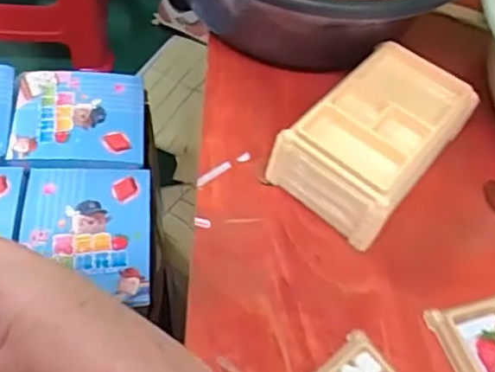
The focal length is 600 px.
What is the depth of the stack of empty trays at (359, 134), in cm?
42.1
